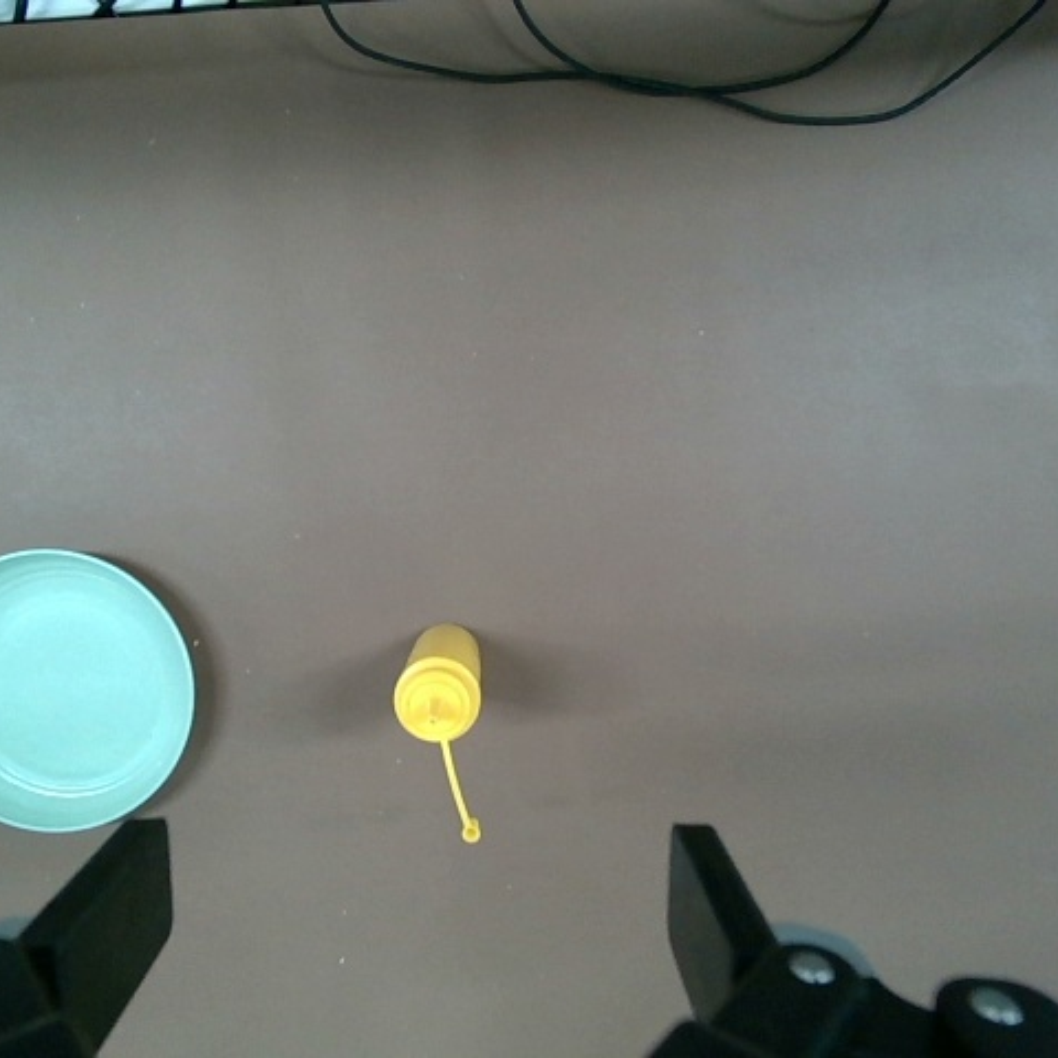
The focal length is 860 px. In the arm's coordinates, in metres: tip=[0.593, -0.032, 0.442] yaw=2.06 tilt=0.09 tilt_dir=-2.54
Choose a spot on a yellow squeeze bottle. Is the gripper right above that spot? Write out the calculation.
Yellow squeeze bottle: pixel (437, 693)
Spot straight below the gripper: (469, 601)
Gap right in the picture: about -0.014 m
Gap up in the picture: about -0.033 m
Picture right, in the arm's axes = (cos(yaw), sin(yaw)) = (cos(2.06), sin(2.06)) = (-0.470, 0.883)
Picture up, in the arm's axes = (-sin(yaw), cos(yaw)) = (-0.883, -0.470)
Move = gap right * picture right + gap up * picture up = -0.014 * (-0.470, 0.883) + (-0.033) * (-0.883, -0.470) = (0.036, 0.003) m
Target = tip + move = (0.593, -0.032) + (0.036, 0.003) = (0.629, -0.029) m
Length of the move = sqrt(0.036^2 + 0.003^2) = 0.036 m
Lined up (within 0.02 m)? 0.036 >= 0.02, so no
